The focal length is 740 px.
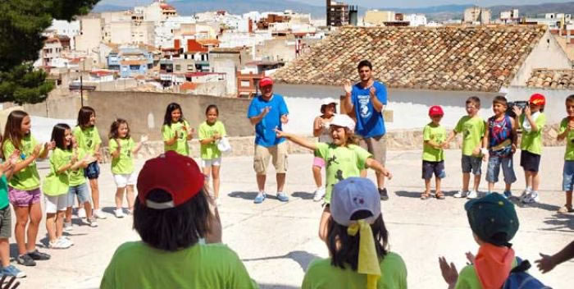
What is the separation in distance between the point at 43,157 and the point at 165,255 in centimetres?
530

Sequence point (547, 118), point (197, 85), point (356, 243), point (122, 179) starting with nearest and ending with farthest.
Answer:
point (356, 243) < point (122, 179) < point (547, 118) < point (197, 85)

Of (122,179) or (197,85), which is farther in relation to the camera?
(197,85)

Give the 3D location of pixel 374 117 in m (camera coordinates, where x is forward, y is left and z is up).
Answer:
(9.48, -1.12, 0.34)

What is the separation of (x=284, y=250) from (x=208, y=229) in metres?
4.51

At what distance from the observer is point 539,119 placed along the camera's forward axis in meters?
9.20

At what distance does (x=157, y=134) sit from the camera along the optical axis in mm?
32500

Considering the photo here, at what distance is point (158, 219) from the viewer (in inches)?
121

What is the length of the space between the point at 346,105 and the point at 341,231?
5.73 metres

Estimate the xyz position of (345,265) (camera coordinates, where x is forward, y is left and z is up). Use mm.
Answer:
(3398, -269, -554)

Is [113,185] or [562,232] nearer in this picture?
[562,232]

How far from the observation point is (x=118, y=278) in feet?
10.5

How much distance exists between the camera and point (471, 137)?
9.61 metres

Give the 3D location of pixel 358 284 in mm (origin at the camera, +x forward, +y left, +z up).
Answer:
(3391, -328, -639)

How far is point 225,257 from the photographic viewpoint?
123 inches

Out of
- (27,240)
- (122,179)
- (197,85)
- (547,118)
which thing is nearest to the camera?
(27,240)

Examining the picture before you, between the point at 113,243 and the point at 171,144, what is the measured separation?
185cm

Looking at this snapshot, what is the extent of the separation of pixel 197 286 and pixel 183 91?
4880 centimetres

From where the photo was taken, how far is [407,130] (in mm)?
16016

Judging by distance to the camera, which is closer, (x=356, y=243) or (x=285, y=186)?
(x=356, y=243)

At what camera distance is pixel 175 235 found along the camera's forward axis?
307cm

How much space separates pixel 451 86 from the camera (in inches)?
1029

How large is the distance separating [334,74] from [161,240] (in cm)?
2525
